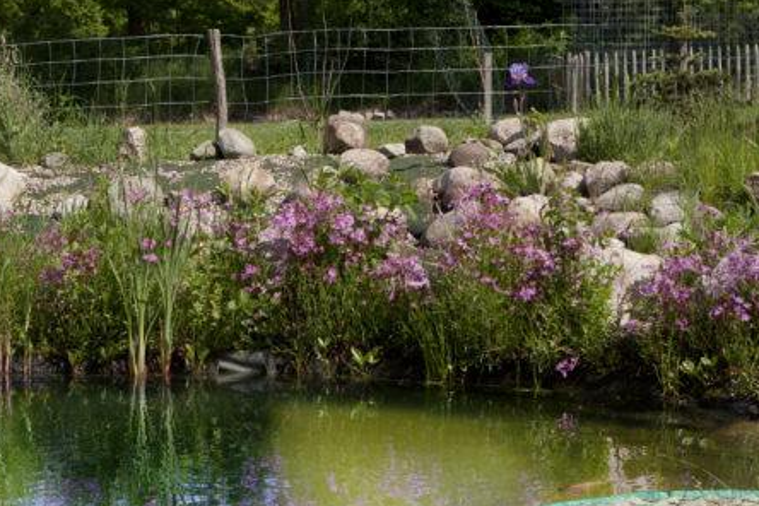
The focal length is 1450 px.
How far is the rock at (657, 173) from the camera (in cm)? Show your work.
Endpoints: (632, 173), (676, 173)
Real size: about 29.5 cm
Apparent size = 676 - 632 = 44 px
Distance = focal length * real size / apparent size = 1450 * 29.5 / 44 = 972.2 cm
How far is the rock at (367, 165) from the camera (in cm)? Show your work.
Endpoints: (338, 156), (389, 168)
Real size: about 38.7 cm
Apparent size = sqrt((389 - 338)^2 + (168 - 156)^2) = 52 px
Distance = focal length * real size / apparent size = 1450 * 38.7 / 52 = 1079.1 cm
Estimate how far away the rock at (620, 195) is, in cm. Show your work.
Endpoints: (595, 199), (644, 195)
Real size: about 31.2 cm
Apparent size = sqrt((644 - 595)^2 + (199 - 195)^2) = 49 px
Distance = focal length * real size / apparent size = 1450 * 31.2 / 49 = 923.3 cm
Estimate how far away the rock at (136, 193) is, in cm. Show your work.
Endpoints: (109, 195), (164, 195)
Real size: about 29.2 cm
Apparent size = 164 - 109 = 55 px
Distance = focal length * real size / apparent size = 1450 * 29.2 / 55 = 769.8 cm
